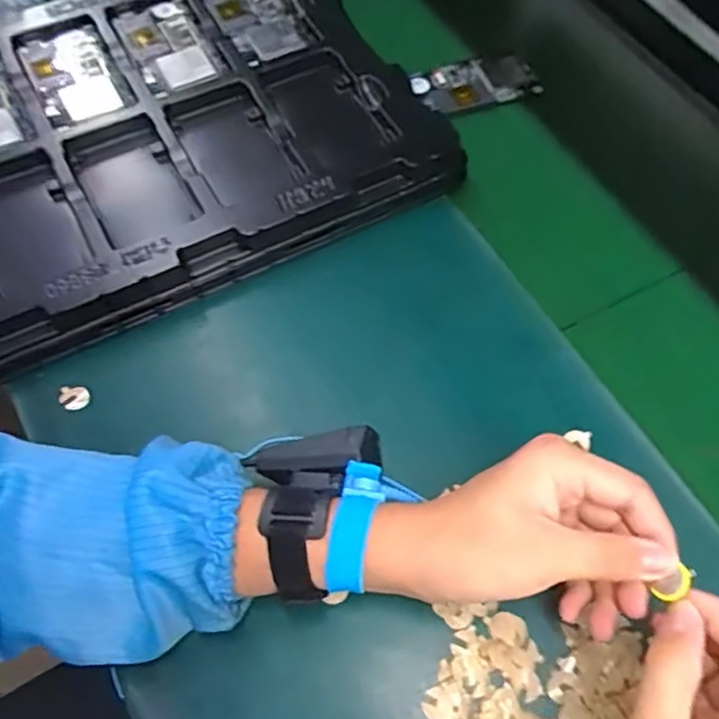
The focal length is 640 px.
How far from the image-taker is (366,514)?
33.0 centimetres

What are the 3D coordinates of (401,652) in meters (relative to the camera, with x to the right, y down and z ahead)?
(0.024, 0.170, 0.356)

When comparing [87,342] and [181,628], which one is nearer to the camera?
[181,628]

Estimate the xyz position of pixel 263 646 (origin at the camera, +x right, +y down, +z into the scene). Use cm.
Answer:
(-5.6, 16.8, 36.8)

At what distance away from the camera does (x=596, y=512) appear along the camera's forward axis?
315 millimetres

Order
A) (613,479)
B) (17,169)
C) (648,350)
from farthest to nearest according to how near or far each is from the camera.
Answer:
(17,169) > (648,350) > (613,479)

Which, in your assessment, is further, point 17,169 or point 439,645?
point 17,169

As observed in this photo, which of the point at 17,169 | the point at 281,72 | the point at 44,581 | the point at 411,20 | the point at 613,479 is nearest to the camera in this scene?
the point at 613,479

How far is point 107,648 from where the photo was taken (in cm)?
34.7

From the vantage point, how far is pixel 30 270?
486 mm

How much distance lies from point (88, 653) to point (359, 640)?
14.6cm

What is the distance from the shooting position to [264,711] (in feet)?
1.169

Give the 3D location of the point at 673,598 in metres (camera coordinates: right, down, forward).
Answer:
(0.150, 0.114, 0.281)

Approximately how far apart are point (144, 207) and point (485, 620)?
0.387 meters

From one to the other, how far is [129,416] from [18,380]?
3.11 inches

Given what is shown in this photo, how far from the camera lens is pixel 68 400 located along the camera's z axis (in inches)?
17.95

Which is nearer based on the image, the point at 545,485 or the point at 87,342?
the point at 545,485

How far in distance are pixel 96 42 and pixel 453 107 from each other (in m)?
0.309

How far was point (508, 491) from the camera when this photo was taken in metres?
0.303

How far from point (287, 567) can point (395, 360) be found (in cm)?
27.5

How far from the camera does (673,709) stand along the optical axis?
24.4cm

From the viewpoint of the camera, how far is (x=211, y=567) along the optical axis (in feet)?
1.084

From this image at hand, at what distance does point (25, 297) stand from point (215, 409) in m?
0.153
